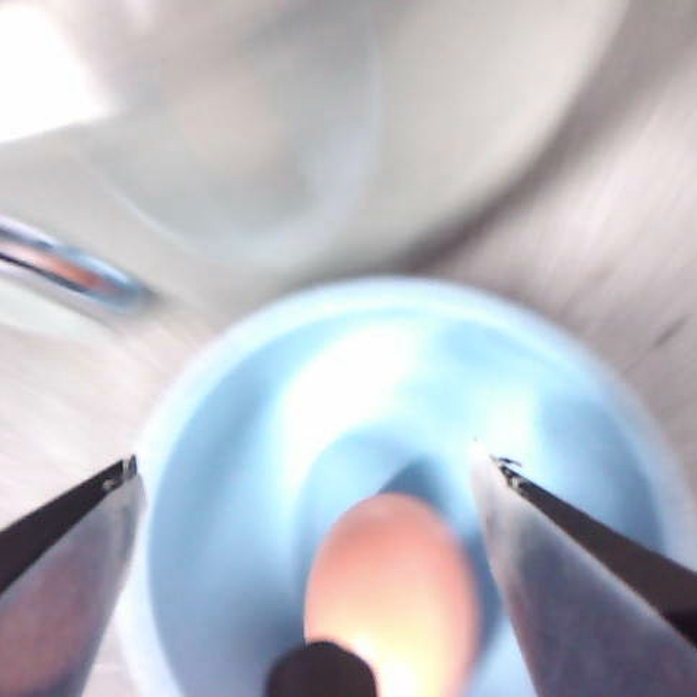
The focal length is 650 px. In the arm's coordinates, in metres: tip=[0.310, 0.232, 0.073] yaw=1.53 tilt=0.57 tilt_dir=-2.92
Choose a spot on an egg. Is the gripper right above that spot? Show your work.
Egg: pixel (397, 588)
Where the gripper would land: (339, 471)
Offset right in the image ~ 0.016 m
Offset up in the image ~ -0.027 m
Image right, in the arm's axes = (cos(yaw), sin(yaw)) = (cos(1.53), sin(1.53)) = (0.041, 0.999)
Image up, in the arm's axes = (-sin(yaw), cos(yaw)) = (-0.999, 0.041)
Move = offset right * image right + offset up * image up = 0.016 * (0.041, 0.999) + (-0.027) * (-0.999, 0.041) = (0.028, 0.015) m
Goal = tip + move = (0.310, 0.232) + (0.028, 0.015) = (0.338, 0.247) m
Length of the move = sqrt(0.028**2 + 0.015**2) = 0.032 m
Lined up (within 0.02 m)? 0.032 >= 0.02, so no
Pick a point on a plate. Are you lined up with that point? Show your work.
Plate: pixel (272, 436)
Where the gripper would land: (339, 471)
Offset right in the image ~ -0.016 m
Offset up in the image ~ 0.008 m
Image right, in the arm's axes = (cos(yaw), sin(yaw)) = (cos(1.53), sin(1.53)) = (0.041, 0.999)
Image up, in the arm's axes = (-sin(yaw), cos(yaw)) = (-0.999, 0.041)
Move = offset right * image right + offset up * image up = -0.016 * (0.041, 0.999) + 0.008 * (-0.999, 0.041) = (-0.009, -0.016) m
Goal = tip + move = (0.310, 0.232) + (-0.009, -0.016) = (0.301, 0.216) m
Length of the move = sqrt((-0.009)**2 + (-0.016)**2) = 0.018 m
Lined up (within 0.02 m)? 0.018 < 0.02, so yes
